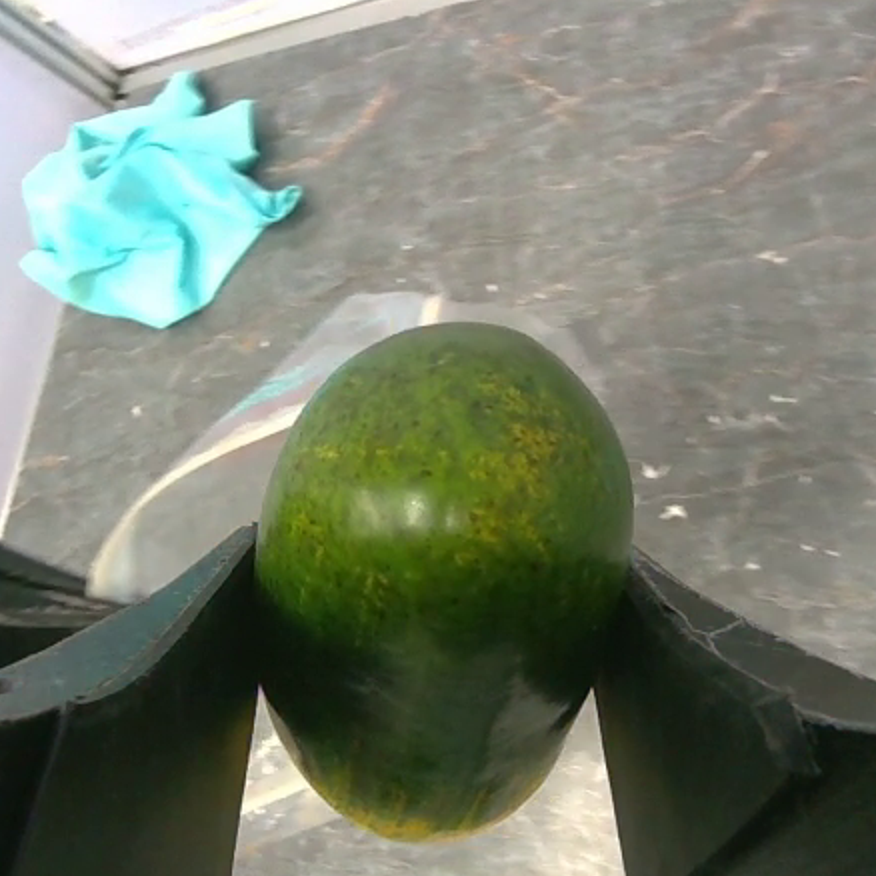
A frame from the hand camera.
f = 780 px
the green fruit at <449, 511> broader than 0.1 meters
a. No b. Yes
a.

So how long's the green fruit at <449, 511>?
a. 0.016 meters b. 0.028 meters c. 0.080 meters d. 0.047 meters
c.

